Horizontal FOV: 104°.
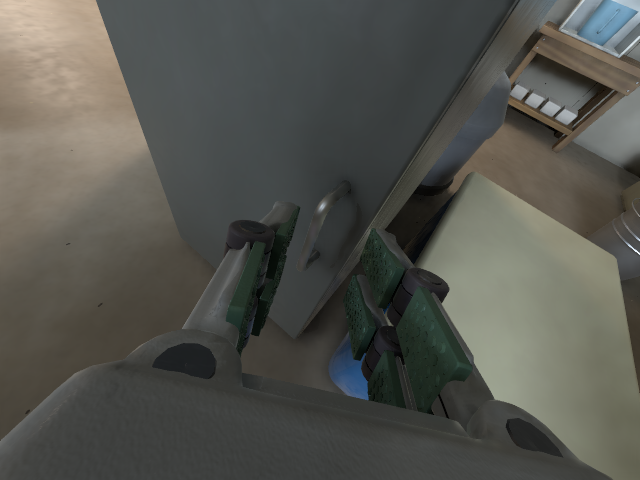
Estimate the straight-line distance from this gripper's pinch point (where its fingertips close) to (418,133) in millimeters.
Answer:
106

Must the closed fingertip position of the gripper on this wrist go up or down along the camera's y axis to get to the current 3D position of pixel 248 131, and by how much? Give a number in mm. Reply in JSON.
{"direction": "up", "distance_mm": 125}

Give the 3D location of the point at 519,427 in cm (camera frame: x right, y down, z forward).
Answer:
(3.4, 3.2, 4.2)

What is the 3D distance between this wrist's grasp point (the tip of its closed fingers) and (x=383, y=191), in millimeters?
99

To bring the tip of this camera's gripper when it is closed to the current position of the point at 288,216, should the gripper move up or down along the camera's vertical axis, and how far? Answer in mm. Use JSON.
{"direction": "up", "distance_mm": 27}

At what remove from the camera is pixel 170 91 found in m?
0.290

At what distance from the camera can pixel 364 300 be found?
0.124m

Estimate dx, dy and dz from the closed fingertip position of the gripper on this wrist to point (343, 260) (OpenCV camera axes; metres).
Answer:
(0.025, 0.007, 0.151)

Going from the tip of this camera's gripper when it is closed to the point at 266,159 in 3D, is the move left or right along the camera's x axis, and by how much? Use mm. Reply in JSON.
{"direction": "left", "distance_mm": 57}

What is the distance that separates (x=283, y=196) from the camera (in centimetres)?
27.6

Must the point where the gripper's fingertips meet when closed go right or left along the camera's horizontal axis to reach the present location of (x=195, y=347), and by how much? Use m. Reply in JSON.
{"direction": "left", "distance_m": 0.020}

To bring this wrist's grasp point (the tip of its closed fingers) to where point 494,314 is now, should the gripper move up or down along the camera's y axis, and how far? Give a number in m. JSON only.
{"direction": "down", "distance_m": 0.099}

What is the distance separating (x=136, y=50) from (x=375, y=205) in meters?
0.325

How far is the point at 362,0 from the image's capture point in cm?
13.4

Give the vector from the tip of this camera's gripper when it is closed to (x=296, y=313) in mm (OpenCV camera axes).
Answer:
(-45, 119, 330)

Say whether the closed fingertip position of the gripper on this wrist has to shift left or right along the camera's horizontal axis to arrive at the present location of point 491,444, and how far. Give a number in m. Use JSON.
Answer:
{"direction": "right", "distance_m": 0.024}

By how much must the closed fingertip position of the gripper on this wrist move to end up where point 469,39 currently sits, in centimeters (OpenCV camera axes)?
(6.9, -11.1, -1.0)

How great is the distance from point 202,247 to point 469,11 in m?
0.583

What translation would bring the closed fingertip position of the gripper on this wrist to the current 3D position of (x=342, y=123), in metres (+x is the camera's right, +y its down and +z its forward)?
(0.015, -0.102, 0.054)

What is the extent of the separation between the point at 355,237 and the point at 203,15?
8.84 inches
